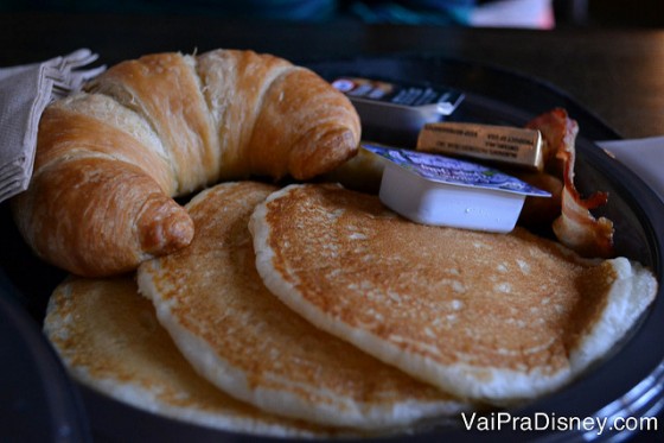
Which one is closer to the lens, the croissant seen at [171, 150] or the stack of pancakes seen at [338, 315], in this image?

That's the stack of pancakes.

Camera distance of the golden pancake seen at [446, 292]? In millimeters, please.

Depth: 292 mm.

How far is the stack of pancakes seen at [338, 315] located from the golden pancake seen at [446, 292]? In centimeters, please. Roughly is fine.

Roughly 4 cm in a straight line.

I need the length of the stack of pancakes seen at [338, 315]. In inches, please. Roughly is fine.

It measures roughly 7 in.

